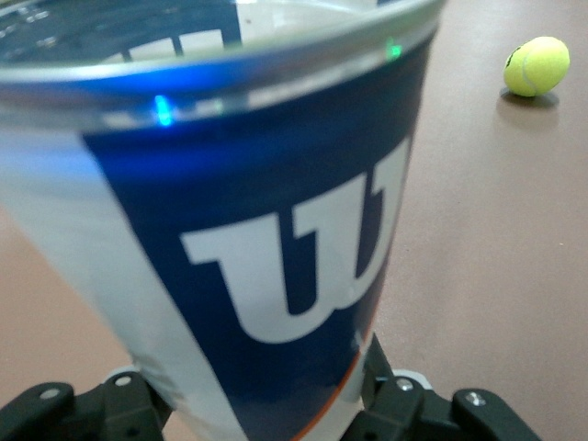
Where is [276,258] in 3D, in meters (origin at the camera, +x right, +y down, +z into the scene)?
(-0.004, 0.006, 0.065)

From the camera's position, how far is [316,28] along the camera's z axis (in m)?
0.142

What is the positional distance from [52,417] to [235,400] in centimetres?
5.6

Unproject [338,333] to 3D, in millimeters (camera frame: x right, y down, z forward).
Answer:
(10, 27, 88)

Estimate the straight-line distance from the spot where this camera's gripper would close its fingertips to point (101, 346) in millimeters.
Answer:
142

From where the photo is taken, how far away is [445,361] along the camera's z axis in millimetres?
219

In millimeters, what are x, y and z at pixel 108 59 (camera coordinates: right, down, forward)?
(-78, -69, 147)

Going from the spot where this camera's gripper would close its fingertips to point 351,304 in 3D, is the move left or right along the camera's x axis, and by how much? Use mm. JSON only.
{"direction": "right", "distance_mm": 24}

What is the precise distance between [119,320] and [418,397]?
0.085m

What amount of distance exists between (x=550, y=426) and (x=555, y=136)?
12.74 inches

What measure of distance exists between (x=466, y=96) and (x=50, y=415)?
0.520m

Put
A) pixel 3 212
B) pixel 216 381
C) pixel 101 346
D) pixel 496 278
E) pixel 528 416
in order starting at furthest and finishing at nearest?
pixel 3 212 → pixel 496 278 → pixel 101 346 → pixel 528 416 → pixel 216 381

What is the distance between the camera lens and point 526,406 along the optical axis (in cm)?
19.8

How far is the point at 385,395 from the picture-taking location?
0.108 meters

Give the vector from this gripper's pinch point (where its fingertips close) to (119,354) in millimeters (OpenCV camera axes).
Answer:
(-106, 23, 68)

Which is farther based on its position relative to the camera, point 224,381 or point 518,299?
point 518,299

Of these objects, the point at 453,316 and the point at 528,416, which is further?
the point at 453,316

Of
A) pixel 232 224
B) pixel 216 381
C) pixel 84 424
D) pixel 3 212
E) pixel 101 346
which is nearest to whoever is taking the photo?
pixel 232 224

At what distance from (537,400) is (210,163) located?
9.34 inches

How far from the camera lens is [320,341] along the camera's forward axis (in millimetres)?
82

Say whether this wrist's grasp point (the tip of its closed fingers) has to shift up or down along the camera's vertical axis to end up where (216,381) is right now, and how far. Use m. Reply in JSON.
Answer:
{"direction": "up", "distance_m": 0.027}

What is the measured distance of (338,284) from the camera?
0.258ft

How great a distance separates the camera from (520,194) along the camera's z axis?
0.325m

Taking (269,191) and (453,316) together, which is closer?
(269,191)

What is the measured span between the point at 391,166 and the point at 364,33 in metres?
0.031

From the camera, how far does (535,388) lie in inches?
8.07

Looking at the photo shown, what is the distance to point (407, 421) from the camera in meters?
0.091
